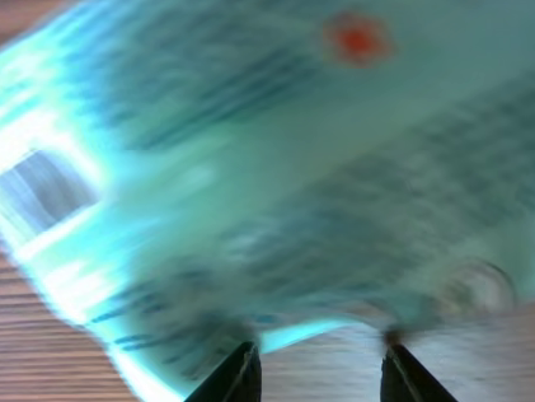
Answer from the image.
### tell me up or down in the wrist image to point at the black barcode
up

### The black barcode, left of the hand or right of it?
left

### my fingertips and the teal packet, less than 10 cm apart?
yes

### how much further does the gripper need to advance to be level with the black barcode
0.8 cm

